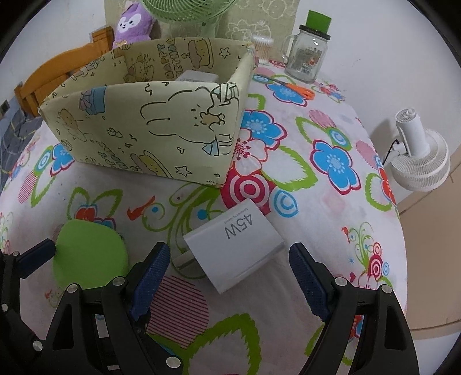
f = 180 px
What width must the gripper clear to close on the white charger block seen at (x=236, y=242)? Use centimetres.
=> 5.5 centimetres
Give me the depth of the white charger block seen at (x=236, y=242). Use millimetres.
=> 113 millimetres
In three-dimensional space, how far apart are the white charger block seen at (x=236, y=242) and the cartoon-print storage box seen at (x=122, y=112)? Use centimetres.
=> 11.3 centimetres
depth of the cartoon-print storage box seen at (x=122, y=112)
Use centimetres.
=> 8.9 centimetres
